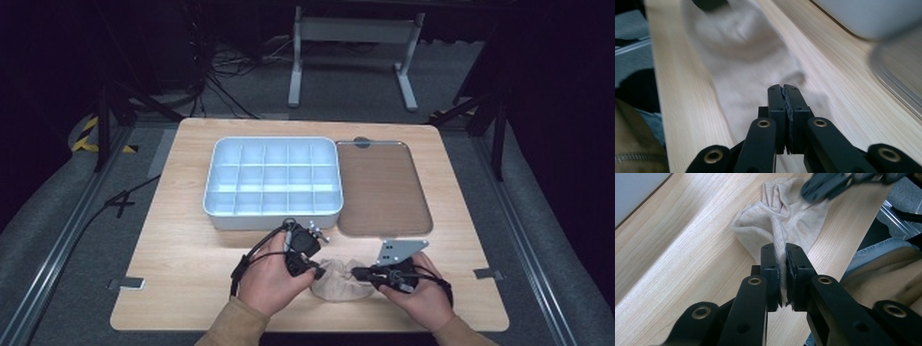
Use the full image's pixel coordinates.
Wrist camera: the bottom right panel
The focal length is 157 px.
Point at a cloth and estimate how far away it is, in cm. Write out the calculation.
Position in the image: (785, 205)
Endpoints: (737, 215), (809, 250)
Apparent size = √((809 − 737)² + (250 − 215)²) = 80 px
True size ≈ 9.4 cm
Depth = focal length × true size / apparent size = 157 × 9.4 / 80 = 18.4 cm
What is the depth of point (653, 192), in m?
0.157
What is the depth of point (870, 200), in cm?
23.0
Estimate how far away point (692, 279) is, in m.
0.157
